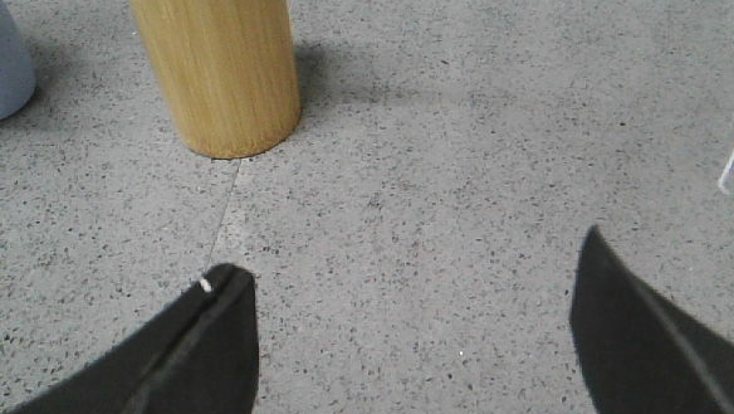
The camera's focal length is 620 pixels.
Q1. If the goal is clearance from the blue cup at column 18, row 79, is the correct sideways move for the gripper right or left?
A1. right

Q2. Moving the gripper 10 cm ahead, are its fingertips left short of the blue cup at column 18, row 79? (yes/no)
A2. Yes.

